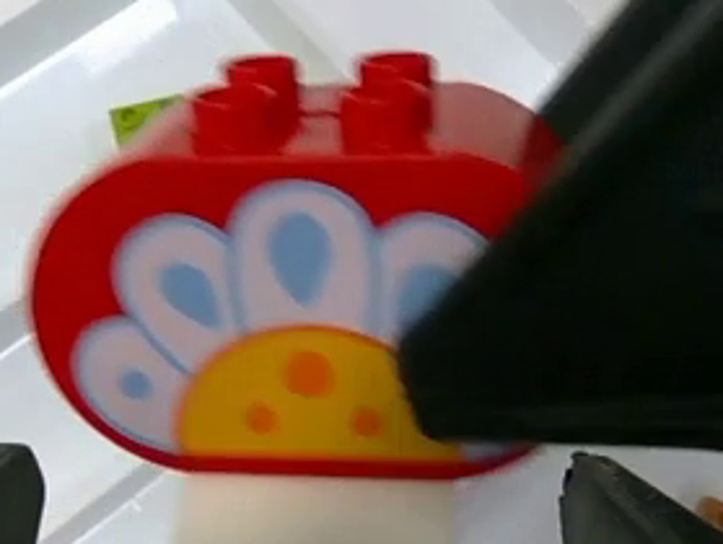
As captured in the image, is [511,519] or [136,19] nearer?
[511,519]

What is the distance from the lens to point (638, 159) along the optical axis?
0.089 metres

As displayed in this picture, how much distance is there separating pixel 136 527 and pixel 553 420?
0.306 metres

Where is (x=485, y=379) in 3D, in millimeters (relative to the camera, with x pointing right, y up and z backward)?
(12, -11, -102)

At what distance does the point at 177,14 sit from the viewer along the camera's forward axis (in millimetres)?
467

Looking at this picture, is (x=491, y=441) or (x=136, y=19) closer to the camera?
(x=491, y=441)

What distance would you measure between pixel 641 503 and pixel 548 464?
292mm

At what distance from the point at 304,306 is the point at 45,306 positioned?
0.094ft

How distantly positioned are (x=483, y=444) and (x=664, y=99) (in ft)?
0.134

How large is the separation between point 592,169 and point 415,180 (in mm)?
18

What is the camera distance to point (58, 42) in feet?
1.477

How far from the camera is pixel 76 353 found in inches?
4.39

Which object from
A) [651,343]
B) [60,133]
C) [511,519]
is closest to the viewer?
[651,343]

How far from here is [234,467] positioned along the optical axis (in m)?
0.115

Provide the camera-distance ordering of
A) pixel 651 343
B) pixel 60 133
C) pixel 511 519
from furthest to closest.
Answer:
pixel 60 133, pixel 511 519, pixel 651 343

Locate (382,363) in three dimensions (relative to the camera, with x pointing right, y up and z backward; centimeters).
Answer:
(0.2, -1.0, -10.8)

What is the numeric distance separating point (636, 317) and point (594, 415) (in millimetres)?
11

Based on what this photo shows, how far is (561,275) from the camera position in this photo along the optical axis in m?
0.096

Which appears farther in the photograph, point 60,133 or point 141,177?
point 60,133

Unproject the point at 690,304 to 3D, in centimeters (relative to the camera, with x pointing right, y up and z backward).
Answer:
(3.0, -0.3, -9.3)

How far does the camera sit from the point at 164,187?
0.104 metres

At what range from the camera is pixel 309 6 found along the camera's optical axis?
0.476 meters

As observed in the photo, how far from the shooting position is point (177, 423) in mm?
113
